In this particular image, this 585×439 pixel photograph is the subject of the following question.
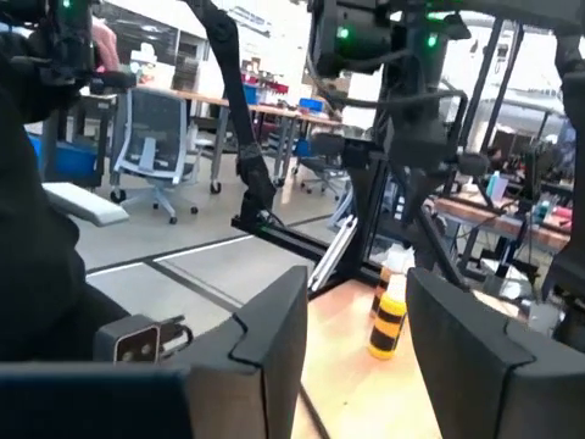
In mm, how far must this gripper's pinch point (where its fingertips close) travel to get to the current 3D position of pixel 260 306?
39

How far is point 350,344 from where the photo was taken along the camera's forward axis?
49.8 cm

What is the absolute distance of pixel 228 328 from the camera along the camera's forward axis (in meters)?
0.071

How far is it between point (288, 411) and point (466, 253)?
3072 millimetres

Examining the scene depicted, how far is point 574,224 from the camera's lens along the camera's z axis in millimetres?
496

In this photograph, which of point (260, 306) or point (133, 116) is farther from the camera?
point (133, 116)

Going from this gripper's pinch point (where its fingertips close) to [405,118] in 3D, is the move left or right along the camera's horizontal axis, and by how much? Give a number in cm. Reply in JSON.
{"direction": "right", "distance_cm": 8.6}

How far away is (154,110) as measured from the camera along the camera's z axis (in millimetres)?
3137

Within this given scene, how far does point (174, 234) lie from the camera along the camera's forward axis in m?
3.034

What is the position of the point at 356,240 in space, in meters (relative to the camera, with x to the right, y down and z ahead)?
(0.113, 0.037, 0.688)

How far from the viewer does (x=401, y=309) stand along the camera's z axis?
1.500 feet

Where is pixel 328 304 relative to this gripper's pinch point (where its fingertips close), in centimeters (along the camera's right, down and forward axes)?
(3.5, 10.9, 48.4)

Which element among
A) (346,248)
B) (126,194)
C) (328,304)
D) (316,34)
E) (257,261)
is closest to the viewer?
(316,34)

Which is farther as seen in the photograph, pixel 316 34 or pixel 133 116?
pixel 133 116

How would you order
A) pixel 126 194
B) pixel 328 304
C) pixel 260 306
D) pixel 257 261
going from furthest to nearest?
pixel 126 194 → pixel 257 261 → pixel 328 304 → pixel 260 306

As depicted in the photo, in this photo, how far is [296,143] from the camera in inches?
203.86

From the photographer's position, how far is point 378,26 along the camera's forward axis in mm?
345

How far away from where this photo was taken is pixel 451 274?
1.991 ft

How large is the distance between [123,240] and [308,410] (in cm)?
265.3

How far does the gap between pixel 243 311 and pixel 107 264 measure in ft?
8.380

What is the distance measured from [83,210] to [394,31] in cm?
77.4

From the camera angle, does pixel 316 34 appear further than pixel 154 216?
No

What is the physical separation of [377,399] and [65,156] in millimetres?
3177

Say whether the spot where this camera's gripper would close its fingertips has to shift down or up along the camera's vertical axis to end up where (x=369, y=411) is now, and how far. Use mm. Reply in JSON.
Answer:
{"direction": "down", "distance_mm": 171}

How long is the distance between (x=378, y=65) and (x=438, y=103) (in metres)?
0.066

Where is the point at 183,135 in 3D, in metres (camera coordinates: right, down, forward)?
(-0.851, -0.658, 3.189)

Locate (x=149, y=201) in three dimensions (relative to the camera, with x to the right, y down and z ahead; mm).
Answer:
(-1239, -155, 3561)
